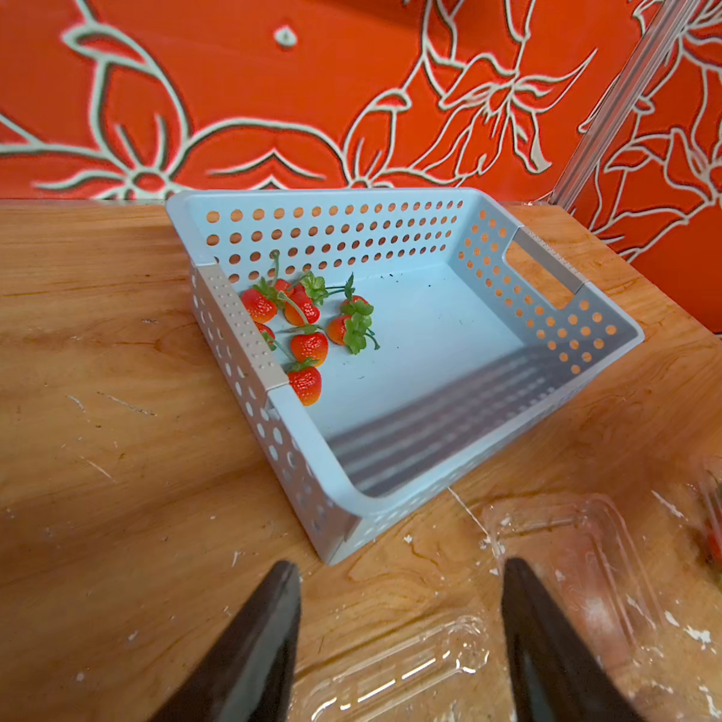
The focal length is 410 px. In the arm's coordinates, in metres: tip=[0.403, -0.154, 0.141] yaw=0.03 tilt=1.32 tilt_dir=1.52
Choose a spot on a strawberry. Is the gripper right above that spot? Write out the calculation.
Strawberry: at (307, 344)
Going straight down, the gripper lands at: (310, 694)
Error right in the picture ≈ -0.036 m
Error up in the picture ≈ 0.181 m
Picture right, in the arm's axes = (cos(yaw), sin(yaw)) = (cos(0.03), sin(0.03)) = (1.000, 0.030)
Picture up, in the arm's axes = (-sin(yaw), cos(yaw)) = (-0.030, 1.000)
Move = error right × picture right + error up × picture up = -0.036 × (1.000, 0.030) + 0.181 × (-0.030, 1.000) = (-0.041, 0.180) m
Goal = tip + move = (0.403, -0.154) + (-0.041, 0.180) = (0.362, 0.026) m
Distance to move = √((-0.041)² + 0.180²) = 0.185 m
Lined up (within 0.02 m)? 0.185 ≥ 0.02, so no
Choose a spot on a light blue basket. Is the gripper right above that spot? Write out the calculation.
Light blue basket: at (480, 364)
Going straight down, the gripper lands at: (310, 694)
Error right in the picture ≈ 0.113 m
Error up in the picture ≈ 0.222 m
Picture right, in the arm's axes = (cos(yaw), sin(yaw)) = (cos(0.03), sin(0.03)) = (1.000, 0.030)
Picture up, in the arm's axes = (-sin(yaw), cos(yaw)) = (-0.030, 1.000)
Move = error right × picture right + error up × picture up = 0.113 × (1.000, 0.030) + 0.222 × (-0.030, 1.000) = (0.106, 0.225) m
Goal = tip + move = (0.403, -0.154) + (0.106, 0.225) = (0.509, 0.071) m
Distance to move = √(0.106² + 0.225²) = 0.249 m
Lined up (within 0.02 m)? 0.249 ≥ 0.02, so no
